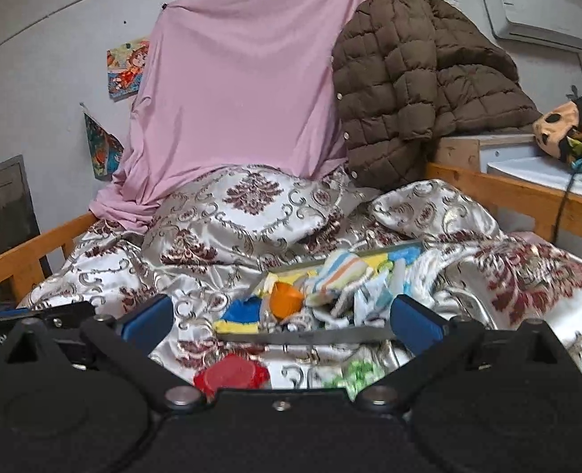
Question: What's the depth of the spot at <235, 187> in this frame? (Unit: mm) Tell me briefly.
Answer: Somewhere near 1046mm.

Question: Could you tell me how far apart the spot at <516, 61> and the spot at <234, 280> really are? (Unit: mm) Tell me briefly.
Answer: Estimated: 1757mm.

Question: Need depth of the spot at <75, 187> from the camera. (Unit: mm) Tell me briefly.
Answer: I'd say 1461mm.

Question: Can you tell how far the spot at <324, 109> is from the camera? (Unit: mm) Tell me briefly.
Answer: The camera is 1333mm from the spot at <324, 109>.

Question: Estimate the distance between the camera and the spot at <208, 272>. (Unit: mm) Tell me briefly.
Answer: Close to 857mm.

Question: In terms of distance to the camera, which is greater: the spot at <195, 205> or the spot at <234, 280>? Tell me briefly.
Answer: The spot at <195, 205> is further away.

